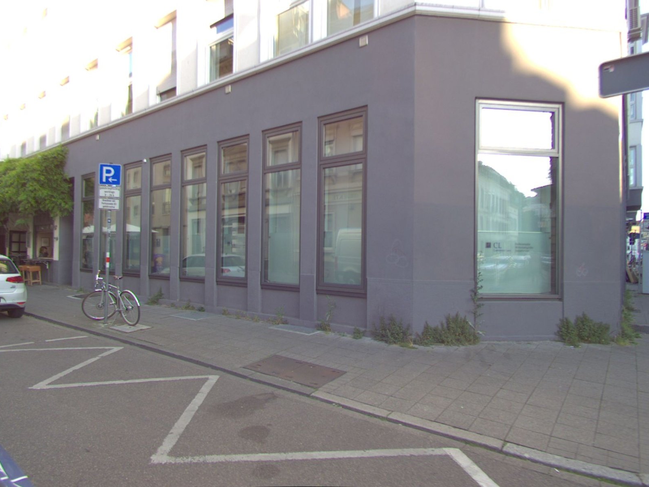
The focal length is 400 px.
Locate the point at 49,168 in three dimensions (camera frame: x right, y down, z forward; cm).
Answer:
(-981, -260, 1399)

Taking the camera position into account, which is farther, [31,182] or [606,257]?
[31,182]

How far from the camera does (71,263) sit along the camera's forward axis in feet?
48.6

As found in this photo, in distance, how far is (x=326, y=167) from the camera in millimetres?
7694

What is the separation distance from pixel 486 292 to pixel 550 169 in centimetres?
253

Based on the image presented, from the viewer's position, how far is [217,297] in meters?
9.19

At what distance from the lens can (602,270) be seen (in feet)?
22.4

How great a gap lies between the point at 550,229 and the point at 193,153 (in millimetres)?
7790

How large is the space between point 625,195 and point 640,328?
238cm

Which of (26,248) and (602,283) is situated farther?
(26,248)

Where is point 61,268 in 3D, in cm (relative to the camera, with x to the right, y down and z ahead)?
(-975, 90, 1456)

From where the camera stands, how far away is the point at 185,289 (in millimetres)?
9853

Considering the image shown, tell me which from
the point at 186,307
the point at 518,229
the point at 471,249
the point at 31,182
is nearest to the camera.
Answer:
the point at 471,249

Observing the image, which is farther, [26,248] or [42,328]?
[26,248]

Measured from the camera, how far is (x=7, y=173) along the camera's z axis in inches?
597

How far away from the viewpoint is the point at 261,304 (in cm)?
828

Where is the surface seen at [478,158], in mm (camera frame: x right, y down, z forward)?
(2482, -1336, 6644)

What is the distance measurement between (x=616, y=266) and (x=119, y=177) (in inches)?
363

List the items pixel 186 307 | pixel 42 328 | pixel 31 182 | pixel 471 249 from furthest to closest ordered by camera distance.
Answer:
pixel 31 182
pixel 186 307
pixel 42 328
pixel 471 249

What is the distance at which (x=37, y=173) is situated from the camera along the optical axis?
13.6m

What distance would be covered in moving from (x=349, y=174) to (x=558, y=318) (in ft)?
13.7

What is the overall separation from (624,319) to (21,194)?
16854mm

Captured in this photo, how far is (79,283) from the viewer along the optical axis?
13.4 m
